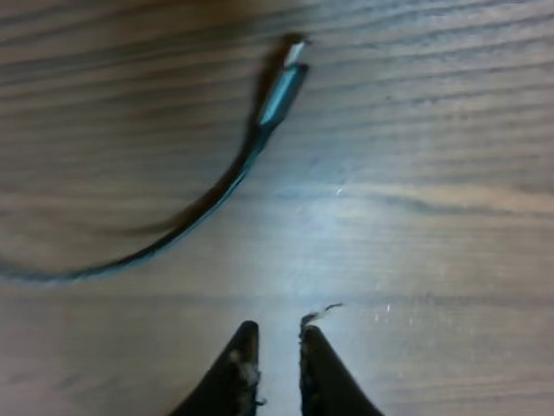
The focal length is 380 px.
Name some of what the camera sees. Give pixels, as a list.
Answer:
- thin black cable (203, 210)

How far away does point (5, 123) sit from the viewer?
0.135 metres

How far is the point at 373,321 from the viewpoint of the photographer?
0.211 meters

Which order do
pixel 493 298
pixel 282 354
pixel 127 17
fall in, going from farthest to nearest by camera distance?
pixel 282 354
pixel 493 298
pixel 127 17

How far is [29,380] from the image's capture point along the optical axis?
0.862 ft

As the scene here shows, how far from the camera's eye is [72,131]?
13.6 centimetres

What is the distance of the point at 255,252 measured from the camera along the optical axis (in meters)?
0.176

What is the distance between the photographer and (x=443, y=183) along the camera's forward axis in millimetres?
148

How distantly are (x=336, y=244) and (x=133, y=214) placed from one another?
3.55 inches

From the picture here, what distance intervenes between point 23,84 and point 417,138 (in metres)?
0.137

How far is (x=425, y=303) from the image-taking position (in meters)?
0.199

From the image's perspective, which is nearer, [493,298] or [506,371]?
[493,298]

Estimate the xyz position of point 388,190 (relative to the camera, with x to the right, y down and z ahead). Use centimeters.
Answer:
(4.5, -0.7, 15.1)

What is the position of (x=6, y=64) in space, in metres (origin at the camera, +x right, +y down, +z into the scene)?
(-0.087, -0.046, 0.121)

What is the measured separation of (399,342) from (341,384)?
0.594 feet

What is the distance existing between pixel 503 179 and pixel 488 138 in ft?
0.073

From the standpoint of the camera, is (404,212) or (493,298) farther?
(493,298)

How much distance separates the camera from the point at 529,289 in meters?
0.190
